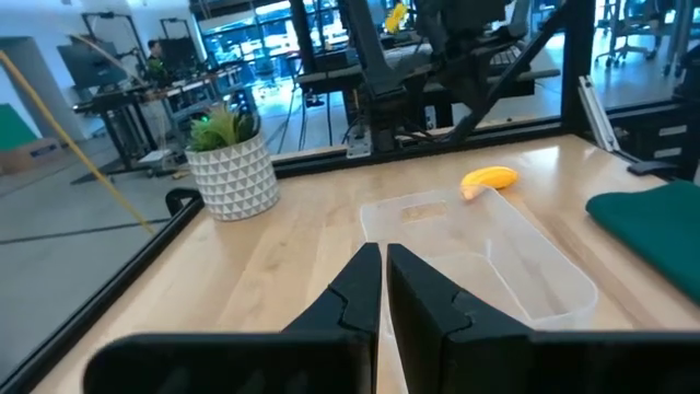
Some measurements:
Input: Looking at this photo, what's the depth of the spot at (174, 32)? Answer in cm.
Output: 398.0 cm from the camera.
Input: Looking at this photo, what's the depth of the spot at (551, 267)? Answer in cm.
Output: 26.8 cm from the camera.
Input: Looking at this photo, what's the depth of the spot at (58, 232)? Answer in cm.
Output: 277.0 cm from the camera.
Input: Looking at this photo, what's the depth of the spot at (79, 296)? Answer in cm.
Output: 191.2 cm from the camera.
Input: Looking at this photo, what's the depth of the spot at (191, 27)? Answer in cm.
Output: 412.3 cm from the camera.
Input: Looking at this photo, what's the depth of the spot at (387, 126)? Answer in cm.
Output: 69.4 cm from the camera.
